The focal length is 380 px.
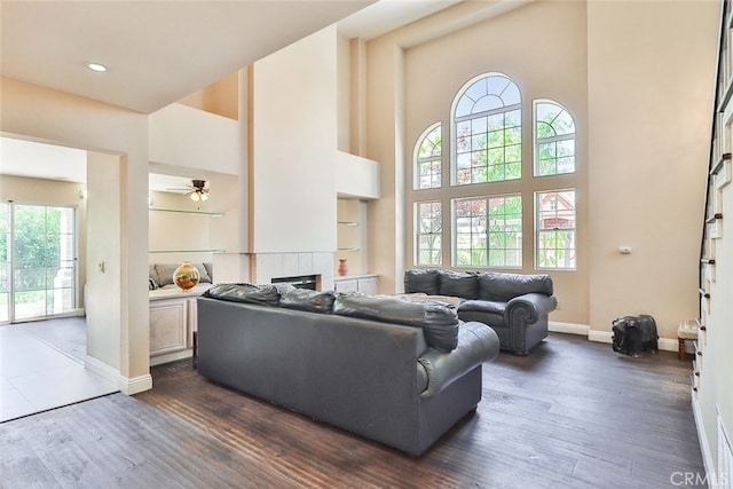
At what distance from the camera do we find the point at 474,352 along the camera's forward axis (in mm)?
2717

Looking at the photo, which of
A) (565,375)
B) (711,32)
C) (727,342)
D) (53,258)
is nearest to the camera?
(727,342)

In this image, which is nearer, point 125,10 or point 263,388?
point 125,10

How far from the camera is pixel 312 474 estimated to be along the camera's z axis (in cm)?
220

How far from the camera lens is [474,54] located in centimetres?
688

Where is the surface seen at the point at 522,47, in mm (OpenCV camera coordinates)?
(2610, -3288, 6344)

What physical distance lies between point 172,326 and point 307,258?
211cm

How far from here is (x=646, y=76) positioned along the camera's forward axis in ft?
16.2

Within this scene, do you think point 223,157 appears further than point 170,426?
Yes

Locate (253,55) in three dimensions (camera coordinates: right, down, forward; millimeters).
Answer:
(-729, -1221, 2455)

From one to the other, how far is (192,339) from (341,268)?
3.45 metres

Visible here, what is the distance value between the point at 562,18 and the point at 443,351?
6.04 meters

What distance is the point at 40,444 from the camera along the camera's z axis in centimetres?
257

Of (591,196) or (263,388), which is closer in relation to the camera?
(263,388)

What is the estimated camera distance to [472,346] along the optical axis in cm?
271

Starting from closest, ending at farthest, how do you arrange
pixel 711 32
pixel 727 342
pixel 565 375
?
pixel 727 342 → pixel 565 375 → pixel 711 32

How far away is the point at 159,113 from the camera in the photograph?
13.5 ft

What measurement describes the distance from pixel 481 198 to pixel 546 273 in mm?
1686

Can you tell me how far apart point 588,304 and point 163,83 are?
5.97 m

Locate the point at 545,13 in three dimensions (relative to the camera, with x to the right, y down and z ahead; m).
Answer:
(2.88, -3.72, 6.11)

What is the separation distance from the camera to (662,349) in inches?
187

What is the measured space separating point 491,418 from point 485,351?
0.54m

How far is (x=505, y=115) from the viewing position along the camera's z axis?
21.6 feet
